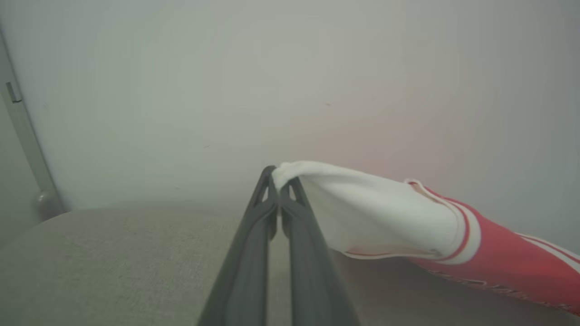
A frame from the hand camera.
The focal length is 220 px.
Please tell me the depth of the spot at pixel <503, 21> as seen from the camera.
0.33 metres
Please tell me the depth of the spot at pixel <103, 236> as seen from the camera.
0.27 metres
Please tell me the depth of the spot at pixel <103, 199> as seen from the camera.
0.49 metres
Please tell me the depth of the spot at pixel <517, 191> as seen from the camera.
0.45 metres
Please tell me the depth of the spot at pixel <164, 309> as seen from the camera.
0.20 metres
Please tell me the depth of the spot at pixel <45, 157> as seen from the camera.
0.44 metres
